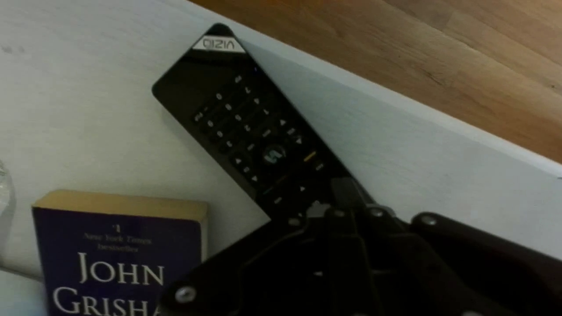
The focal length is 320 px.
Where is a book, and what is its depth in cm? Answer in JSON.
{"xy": [117, 252], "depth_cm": 19.9}
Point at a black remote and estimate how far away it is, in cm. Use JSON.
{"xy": [250, 120], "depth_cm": 17.8}
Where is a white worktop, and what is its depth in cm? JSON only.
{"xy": [100, 113], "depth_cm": 20.6}
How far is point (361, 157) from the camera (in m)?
0.210
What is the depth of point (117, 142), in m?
0.211
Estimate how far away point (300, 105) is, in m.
0.201
